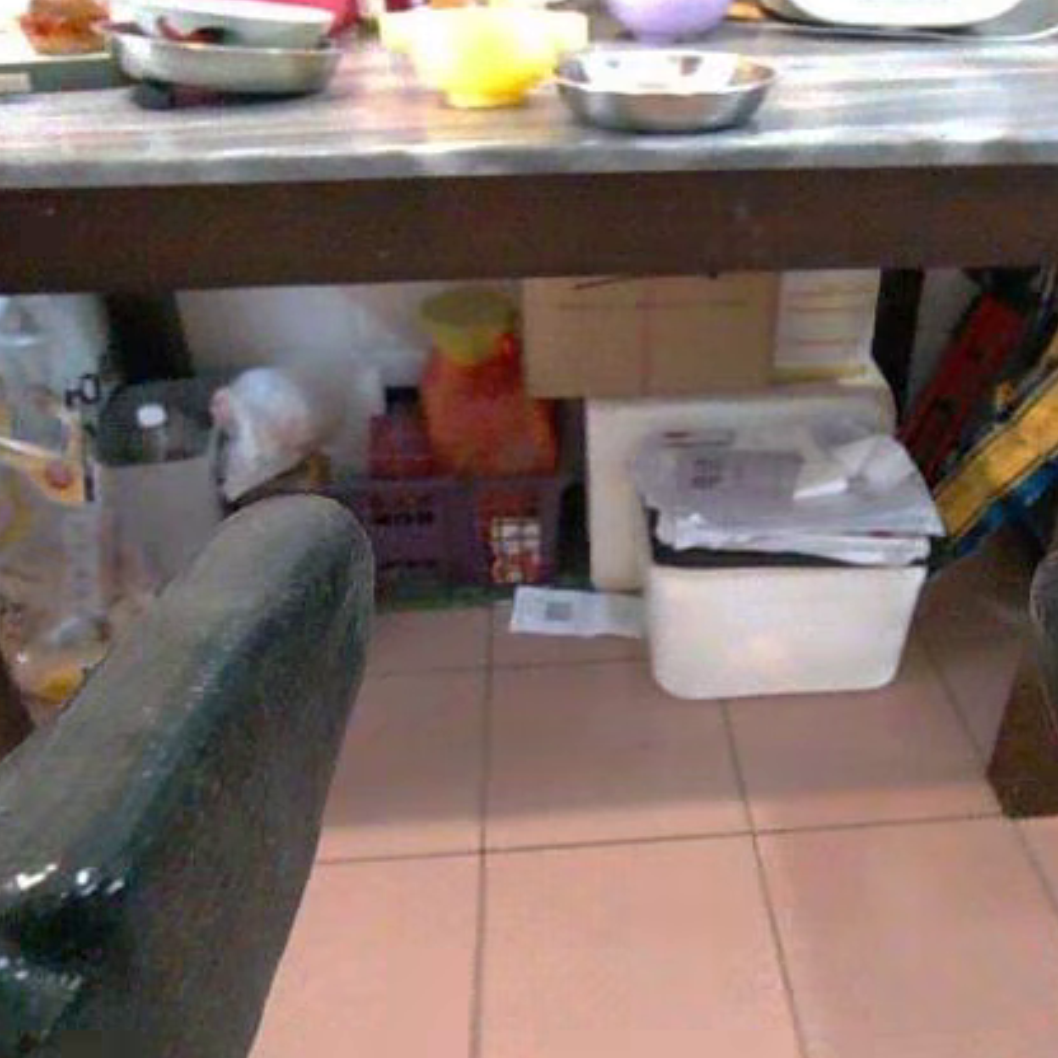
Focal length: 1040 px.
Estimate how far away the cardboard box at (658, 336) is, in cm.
126.6
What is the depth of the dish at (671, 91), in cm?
67.2
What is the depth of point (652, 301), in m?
1.21
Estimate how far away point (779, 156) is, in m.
0.66
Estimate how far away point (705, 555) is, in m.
1.11
